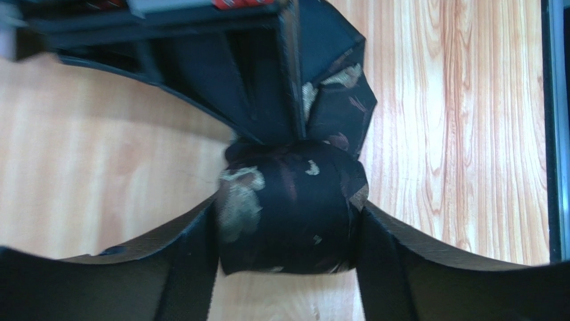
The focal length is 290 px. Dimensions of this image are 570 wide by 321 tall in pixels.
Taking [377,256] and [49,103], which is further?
[49,103]

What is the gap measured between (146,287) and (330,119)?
4.22 inches

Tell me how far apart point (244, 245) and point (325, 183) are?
0.134 feet

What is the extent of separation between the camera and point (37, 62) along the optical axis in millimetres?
172

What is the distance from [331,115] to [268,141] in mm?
34

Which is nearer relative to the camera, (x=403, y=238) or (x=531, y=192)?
(x=403, y=238)

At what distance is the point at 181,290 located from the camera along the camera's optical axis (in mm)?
87

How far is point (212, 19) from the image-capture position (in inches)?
3.82

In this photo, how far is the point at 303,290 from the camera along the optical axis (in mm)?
167

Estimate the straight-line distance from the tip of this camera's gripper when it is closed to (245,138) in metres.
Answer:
0.04

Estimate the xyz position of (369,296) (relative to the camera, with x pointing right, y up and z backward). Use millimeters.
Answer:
(31, -51, -111)

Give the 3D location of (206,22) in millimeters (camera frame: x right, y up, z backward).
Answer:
(-28, 49, -99)

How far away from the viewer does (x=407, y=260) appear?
0.251 ft

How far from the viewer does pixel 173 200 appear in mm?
168

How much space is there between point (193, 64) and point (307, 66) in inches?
2.02

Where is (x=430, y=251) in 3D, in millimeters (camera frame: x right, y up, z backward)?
(39, -24, -79)

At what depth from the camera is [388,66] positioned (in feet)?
0.61

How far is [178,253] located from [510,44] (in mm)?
238

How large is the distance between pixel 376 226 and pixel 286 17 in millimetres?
80

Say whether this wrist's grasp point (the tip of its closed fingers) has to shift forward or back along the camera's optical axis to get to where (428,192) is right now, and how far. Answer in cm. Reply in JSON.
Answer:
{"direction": "forward", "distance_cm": 2.9}

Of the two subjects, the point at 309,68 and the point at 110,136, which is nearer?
the point at 309,68

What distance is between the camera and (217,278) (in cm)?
16.5

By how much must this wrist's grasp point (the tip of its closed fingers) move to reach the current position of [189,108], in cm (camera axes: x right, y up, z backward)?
(-5.9, 5.2, -2.5)

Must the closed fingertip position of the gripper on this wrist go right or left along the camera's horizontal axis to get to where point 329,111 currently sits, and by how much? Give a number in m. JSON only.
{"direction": "right", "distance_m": 0.021}

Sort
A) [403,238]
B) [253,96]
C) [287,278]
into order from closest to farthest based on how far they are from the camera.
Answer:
[403,238] → [253,96] → [287,278]

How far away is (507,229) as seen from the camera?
17.9 cm

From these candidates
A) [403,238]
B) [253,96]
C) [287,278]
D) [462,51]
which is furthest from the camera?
[462,51]
